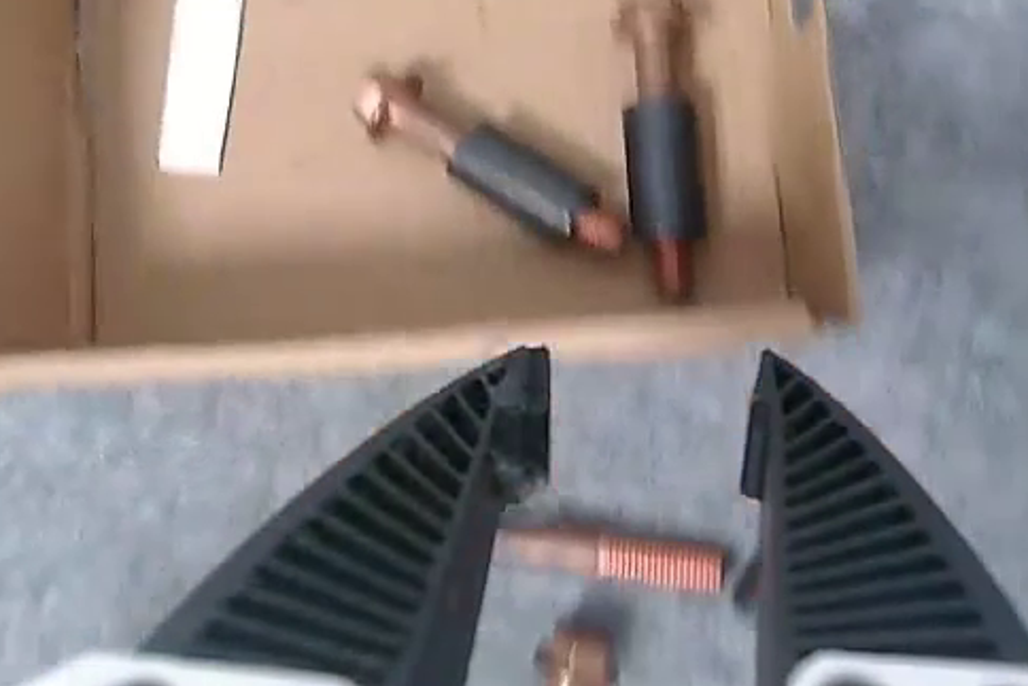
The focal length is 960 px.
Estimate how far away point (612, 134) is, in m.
0.24
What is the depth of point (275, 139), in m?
0.25
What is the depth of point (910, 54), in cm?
23.8
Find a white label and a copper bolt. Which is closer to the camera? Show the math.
White label: at (207, 26), depth ~ 25.5 cm
Copper bolt: at (574, 657), depth ~ 21.4 cm
Comparison: 21.4 < 25.5
Closer to the camera: copper bolt
